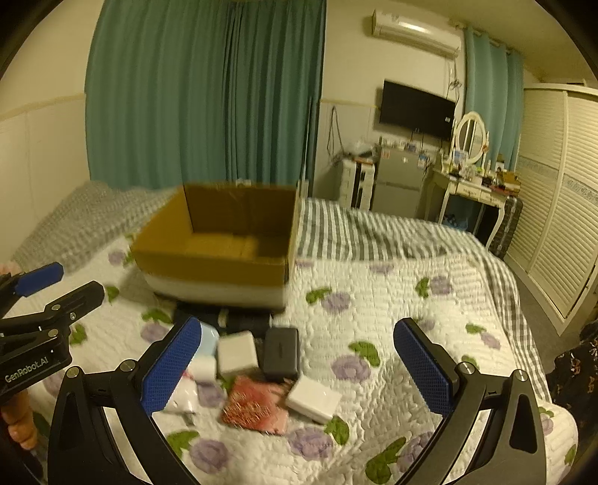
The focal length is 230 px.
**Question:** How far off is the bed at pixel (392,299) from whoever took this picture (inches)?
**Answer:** Roughly 13.8 inches from the viewpoint.

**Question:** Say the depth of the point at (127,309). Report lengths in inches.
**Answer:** Roughly 11.1 inches.

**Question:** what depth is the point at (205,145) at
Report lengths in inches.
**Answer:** About 68.8 inches.

